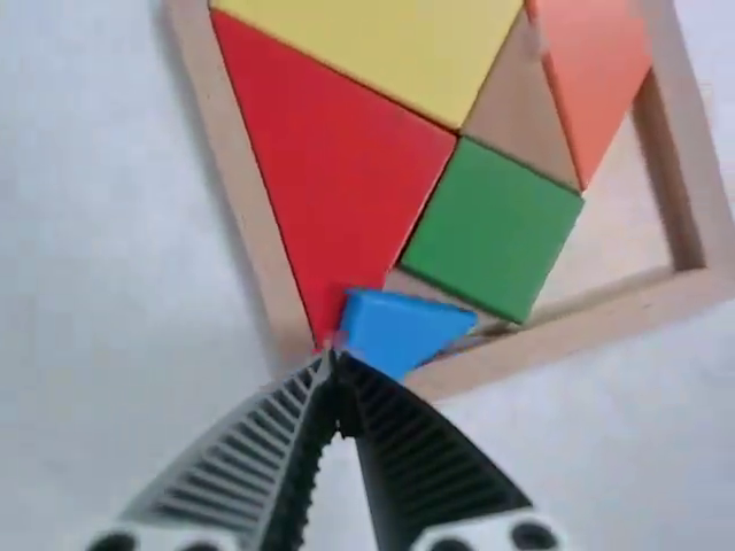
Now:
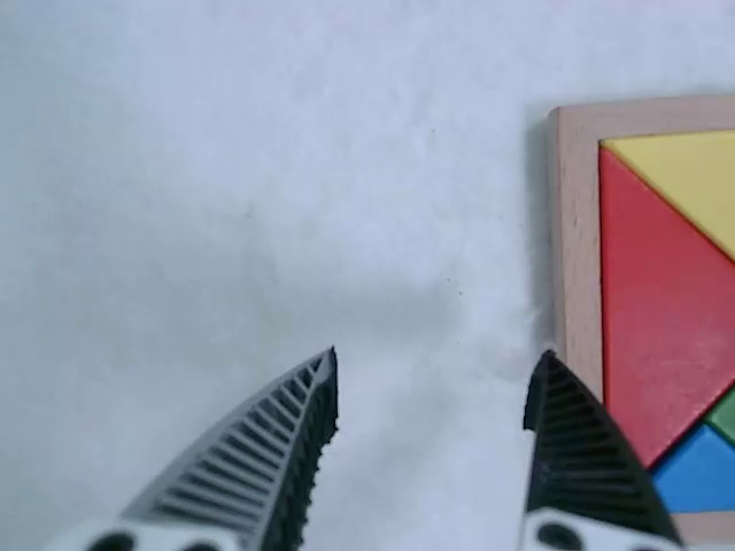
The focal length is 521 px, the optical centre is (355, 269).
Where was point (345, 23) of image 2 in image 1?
out of view
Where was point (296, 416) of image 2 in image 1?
on the gripper
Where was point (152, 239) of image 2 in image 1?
out of view
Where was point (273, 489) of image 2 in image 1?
on the gripper
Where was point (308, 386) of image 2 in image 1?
on the gripper
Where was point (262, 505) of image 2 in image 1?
on the gripper
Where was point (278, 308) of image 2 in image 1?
out of view
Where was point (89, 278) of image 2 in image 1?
out of view
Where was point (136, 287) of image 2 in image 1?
out of view
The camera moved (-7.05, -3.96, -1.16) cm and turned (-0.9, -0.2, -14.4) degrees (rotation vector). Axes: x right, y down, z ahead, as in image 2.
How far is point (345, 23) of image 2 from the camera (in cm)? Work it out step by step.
Same point in image 1: out of view, so can't triangulate
Estimated depth ≈ 13.4 cm
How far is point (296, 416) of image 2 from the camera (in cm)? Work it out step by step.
Same point in image 1: it moves with the camera, so can't triangulate
Estimated depth ≈ 10.3 cm
